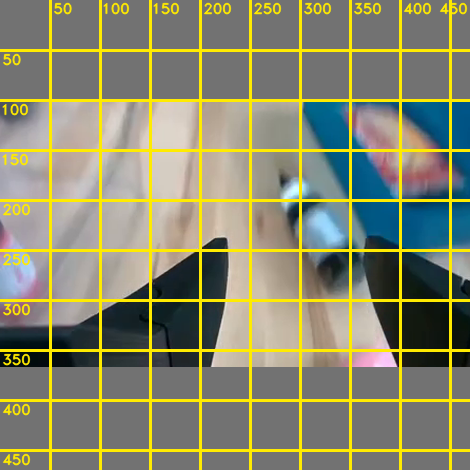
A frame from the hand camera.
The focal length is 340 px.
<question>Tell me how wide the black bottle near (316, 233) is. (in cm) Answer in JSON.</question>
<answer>{"value_cm": 3.4}</answer>
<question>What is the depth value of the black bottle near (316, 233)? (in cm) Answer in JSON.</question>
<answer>{"value_cm": 26.8}</answer>
